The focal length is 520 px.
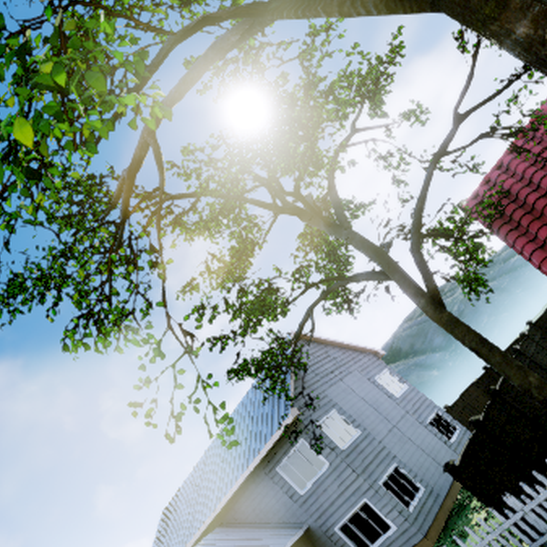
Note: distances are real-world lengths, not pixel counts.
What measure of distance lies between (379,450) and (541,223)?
411 inches

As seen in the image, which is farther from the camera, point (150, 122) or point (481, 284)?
point (481, 284)

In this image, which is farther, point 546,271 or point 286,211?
point 286,211

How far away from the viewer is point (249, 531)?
68.8 feet

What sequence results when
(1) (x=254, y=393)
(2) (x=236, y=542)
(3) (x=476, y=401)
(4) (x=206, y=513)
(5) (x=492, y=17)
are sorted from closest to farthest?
1. (5) (x=492, y=17)
2. (2) (x=236, y=542)
3. (4) (x=206, y=513)
4. (1) (x=254, y=393)
5. (3) (x=476, y=401)

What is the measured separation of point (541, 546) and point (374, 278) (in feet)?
24.3

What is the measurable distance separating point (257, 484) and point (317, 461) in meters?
3.12

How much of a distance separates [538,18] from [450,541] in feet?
51.3

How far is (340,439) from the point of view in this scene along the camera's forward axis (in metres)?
20.8

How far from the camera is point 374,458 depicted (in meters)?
20.8

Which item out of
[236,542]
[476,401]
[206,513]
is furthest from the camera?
[476,401]

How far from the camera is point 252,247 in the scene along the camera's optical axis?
20.4 metres

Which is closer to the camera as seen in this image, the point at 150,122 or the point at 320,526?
the point at 150,122

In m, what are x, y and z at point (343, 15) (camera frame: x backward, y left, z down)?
(-9.26, -1.02, -4.23)

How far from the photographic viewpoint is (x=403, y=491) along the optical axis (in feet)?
66.1

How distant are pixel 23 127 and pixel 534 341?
26.2 m

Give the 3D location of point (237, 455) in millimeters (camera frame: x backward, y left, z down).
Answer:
(-22991, 1757, 8227)

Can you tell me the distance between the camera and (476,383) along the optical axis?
98.5ft

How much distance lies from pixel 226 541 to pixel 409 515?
23.6ft

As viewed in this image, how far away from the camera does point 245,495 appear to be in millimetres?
21777

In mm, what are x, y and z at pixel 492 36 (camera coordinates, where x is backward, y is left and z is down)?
(-8330, -2957, -3314)

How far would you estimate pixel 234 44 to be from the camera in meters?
10.5

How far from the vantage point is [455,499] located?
2157cm
